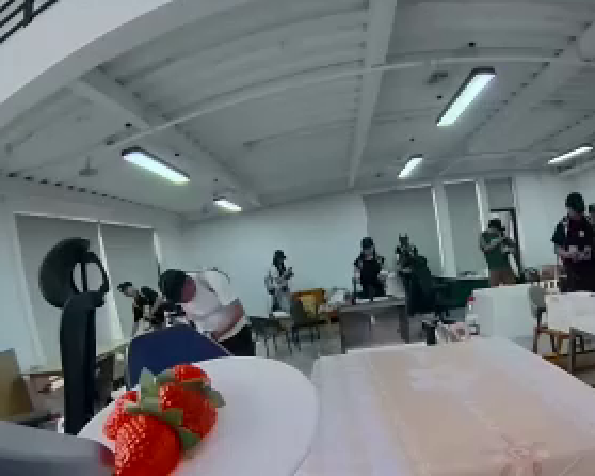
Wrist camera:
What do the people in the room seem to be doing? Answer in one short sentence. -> Several people in caps are standing around the room, apparently working with things in their hands or on tables.
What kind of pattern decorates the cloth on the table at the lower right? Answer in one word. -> Floral
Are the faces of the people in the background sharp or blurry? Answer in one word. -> Blurry
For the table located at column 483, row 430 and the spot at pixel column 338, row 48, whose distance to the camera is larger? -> the spot at pixel column 338, row 48
